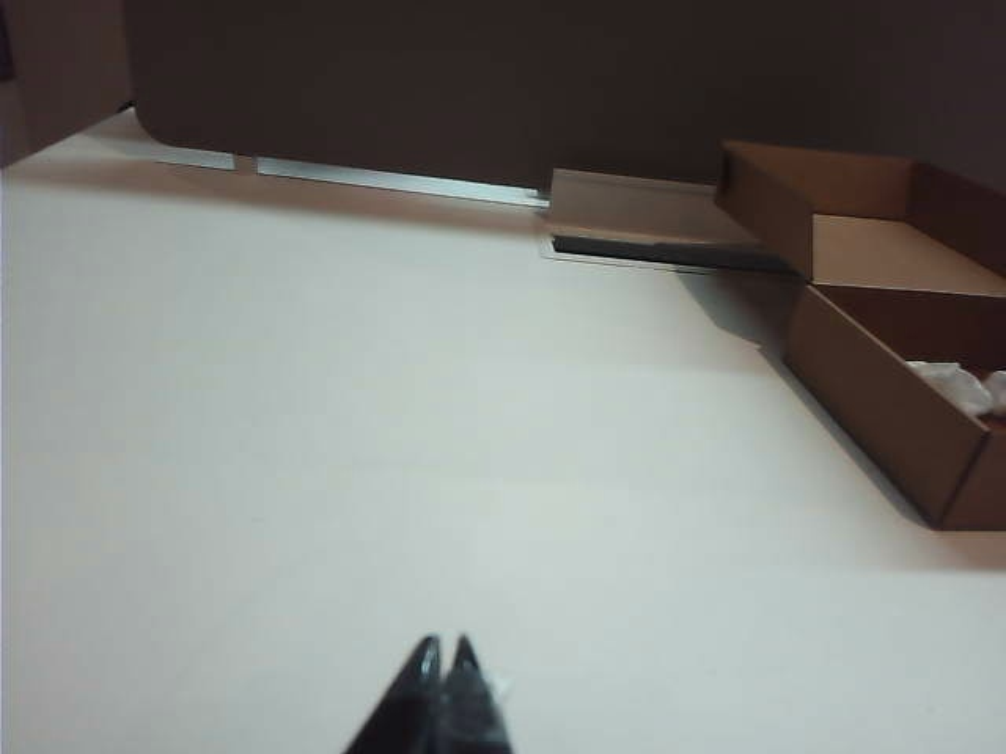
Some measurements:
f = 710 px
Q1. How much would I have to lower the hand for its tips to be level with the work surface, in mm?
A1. ~149 mm.

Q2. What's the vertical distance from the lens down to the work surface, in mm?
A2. ~231 mm.

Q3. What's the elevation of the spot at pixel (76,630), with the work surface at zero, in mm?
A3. ~0 mm.

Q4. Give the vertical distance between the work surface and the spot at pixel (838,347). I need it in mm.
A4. ~40 mm.

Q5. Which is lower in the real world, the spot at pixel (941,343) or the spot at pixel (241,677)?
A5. The spot at pixel (241,677).

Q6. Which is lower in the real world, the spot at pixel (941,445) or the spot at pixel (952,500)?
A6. The spot at pixel (952,500).

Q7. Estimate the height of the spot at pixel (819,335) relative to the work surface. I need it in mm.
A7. ~37 mm.

